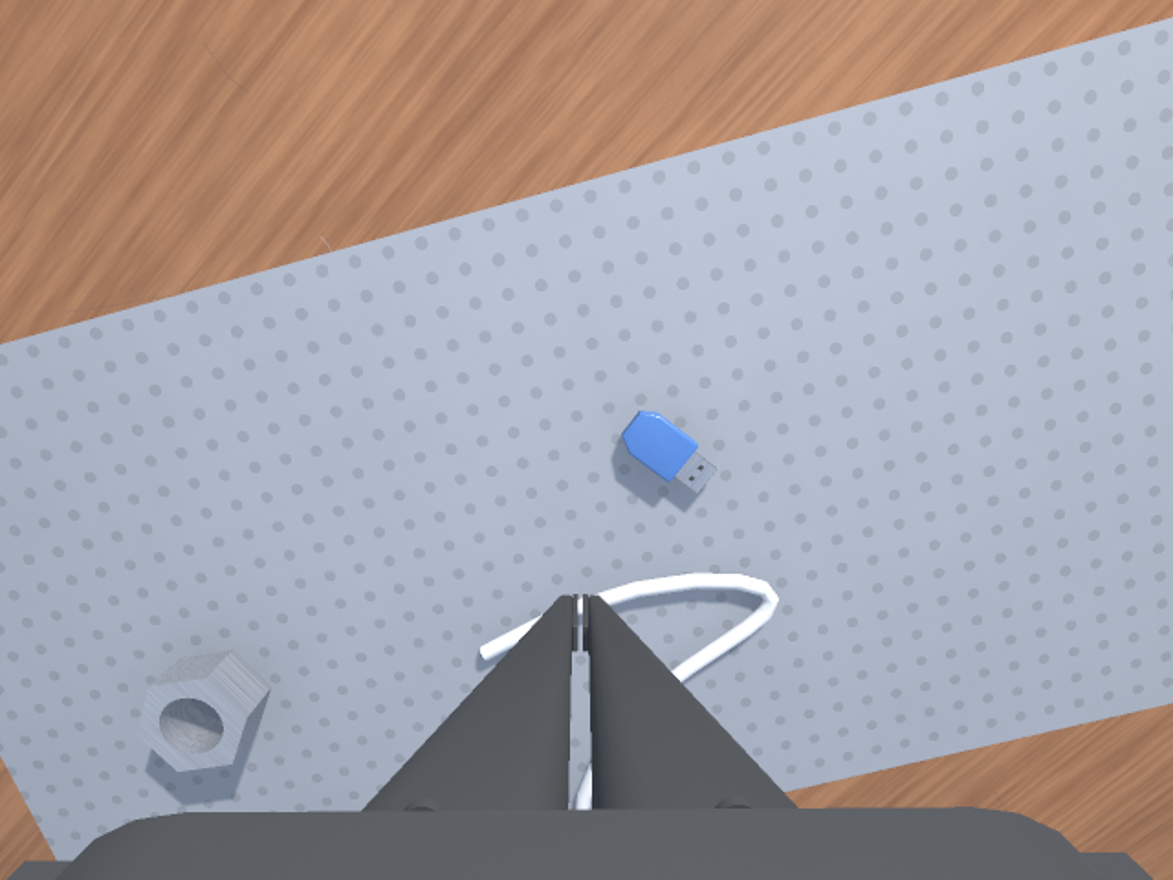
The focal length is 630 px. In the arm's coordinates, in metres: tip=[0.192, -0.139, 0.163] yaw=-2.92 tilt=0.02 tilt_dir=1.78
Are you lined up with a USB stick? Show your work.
USB stick: at (666, 450)
Spot straight below the gripper: (580, 491)
Gap right in the image: about 0.033 m
Gap up in the image: about 0.019 m
Image right, in the arm's axes = (cos(yaw), sin(yaw)) = (cos(-2.92), sin(-2.92)) = (-0.976, -0.220)
Image up, in the arm's axes = (-sin(yaw), cos(yaw)) = (0.220, -0.976)
Move = gap right * image right + gap up * image up = 0.033 * (-0.976, -0.220) + 0.019 * (0.220, -0.976) = (-0.028, -0.026) m
Goal = tip + move = (0.192, -0.139) + (-0.028, -0.026) = (0.164, -0.165) m
Length of the move = sqrt((-0.028)^2 + (-0.026)^2) = 0.038 m
Lined up (within 0.02 m)? 0.038 >= 0.02, so no
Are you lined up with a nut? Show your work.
Nut: at (198, 730)
Spot straight below the gripper: (580, 491)
Gap right in the image: about -0.157 m
Gap up in the image: about -0.099 m
Image right, in the arm's axes = (cos(yaw), sin(yaw)) = (cos(-2.92), sin(-2.92)) = (-0.976, -0.220)
Image up, in the arm's axes = (-sin(yaw), cos(yaw)) = (0.220, -0.976)
Move = gap right * image right + gap up * image up = -0.157 * (-0.976, -0.220) + (-0.099) * (0.220, -0.976) = (0.131, 0.131) m
Goal = tip + move = (0.192, -0.139) + (0.131, 0.131) = (0.323, -0.008) m
Length of the move = sqrt(0.131^2 + 0.131^2) = 0.185 m
Lined up (within 0.02 m)? 0.185 >= 0.02, so no
